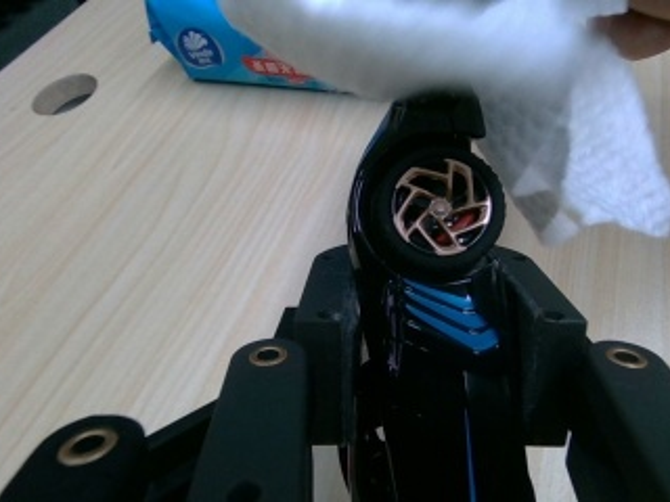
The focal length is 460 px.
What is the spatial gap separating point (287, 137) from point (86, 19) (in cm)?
27.1

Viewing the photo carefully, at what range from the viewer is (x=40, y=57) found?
1.317 feet

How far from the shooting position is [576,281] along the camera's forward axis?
0.197 meters

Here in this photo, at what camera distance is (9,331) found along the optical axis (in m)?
0.246

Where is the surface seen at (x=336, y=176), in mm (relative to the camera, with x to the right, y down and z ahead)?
(1, -42, 262)

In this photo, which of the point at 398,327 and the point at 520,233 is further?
the point at 520,233

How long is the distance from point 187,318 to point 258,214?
0.067 meters

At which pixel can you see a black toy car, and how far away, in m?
[428,241], 0.084 m

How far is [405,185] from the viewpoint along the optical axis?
0.085m

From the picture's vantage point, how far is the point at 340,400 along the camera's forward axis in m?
0.076

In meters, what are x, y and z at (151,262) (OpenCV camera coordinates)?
(-0.097, 0.006, 0.253)

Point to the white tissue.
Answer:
(564, 95)

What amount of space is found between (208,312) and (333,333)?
0.166 meters

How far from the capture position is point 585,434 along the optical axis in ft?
0.214

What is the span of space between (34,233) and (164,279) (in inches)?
3.90

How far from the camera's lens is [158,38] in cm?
31.6

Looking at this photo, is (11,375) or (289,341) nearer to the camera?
(289,341)

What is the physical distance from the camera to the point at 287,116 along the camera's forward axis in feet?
0.983

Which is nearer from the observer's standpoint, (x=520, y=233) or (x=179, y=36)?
(x=520, y=233)
